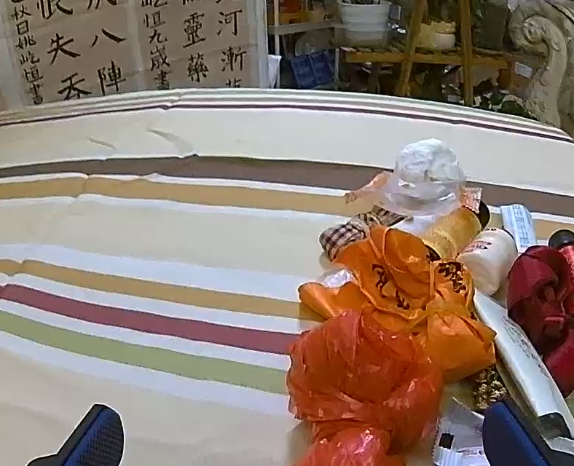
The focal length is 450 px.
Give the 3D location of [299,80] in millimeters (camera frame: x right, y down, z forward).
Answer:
(40, -522, 1465)

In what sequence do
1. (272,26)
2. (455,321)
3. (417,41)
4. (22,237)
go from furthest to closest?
(272,26)
(417,41)
(22,237)
(455,321)

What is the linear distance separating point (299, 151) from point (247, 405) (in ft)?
0.717

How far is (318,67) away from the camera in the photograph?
4.828ft

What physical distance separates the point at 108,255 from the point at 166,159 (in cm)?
11.7

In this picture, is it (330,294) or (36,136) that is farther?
(36,136)

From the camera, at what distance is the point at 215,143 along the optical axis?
35.4 cm

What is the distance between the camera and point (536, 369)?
0.450 feet

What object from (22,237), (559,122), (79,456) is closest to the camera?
(79,456)

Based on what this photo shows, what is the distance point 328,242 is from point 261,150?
0.139 metres

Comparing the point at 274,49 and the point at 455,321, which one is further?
the point at 274,49

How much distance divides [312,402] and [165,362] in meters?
0.076

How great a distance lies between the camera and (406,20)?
3.930 feet

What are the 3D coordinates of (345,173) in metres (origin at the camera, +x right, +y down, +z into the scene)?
(0.040, -0.041, 0.305)

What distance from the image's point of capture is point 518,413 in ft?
0.300

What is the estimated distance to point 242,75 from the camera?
3.615ft

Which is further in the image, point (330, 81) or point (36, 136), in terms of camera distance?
point (330, 81)

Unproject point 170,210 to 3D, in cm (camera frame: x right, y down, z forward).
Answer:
(-7.3, -1.5, 27.5)

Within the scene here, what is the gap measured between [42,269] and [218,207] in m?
0.114

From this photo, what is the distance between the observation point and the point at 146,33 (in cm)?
90.1

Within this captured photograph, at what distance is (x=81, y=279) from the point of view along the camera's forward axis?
0.224 meters

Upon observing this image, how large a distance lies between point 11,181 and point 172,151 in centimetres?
14.8

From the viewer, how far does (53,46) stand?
2.572 feet
